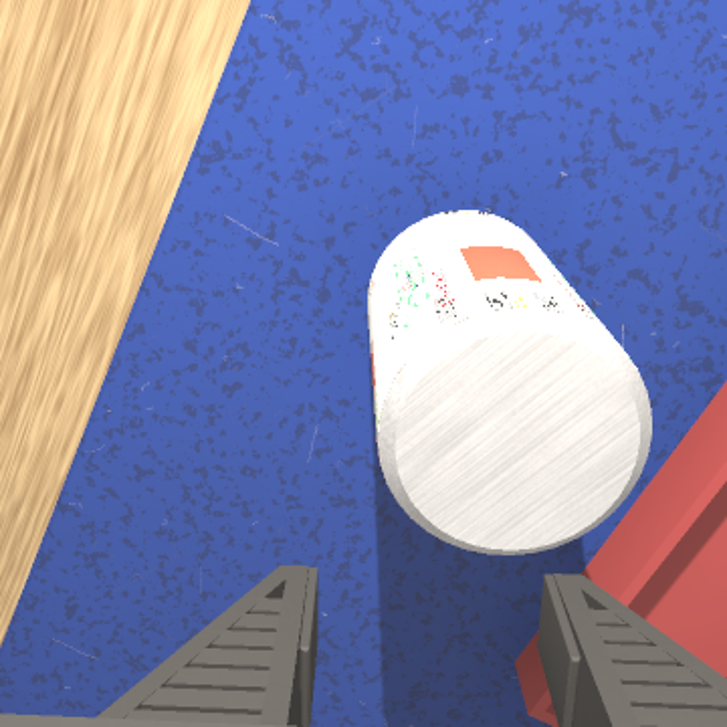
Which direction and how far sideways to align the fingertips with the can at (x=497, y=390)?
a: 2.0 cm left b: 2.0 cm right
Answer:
b
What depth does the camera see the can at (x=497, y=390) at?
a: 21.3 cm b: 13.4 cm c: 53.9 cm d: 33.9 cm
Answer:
a
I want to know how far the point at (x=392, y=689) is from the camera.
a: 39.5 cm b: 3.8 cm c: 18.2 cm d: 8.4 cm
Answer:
a
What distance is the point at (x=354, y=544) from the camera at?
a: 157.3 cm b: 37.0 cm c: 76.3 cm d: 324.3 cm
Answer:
b
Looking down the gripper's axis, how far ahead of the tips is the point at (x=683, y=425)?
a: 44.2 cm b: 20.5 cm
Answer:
b
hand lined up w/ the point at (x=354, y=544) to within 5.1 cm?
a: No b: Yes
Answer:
a
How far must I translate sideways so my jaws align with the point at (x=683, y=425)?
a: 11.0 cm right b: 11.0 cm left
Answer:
a
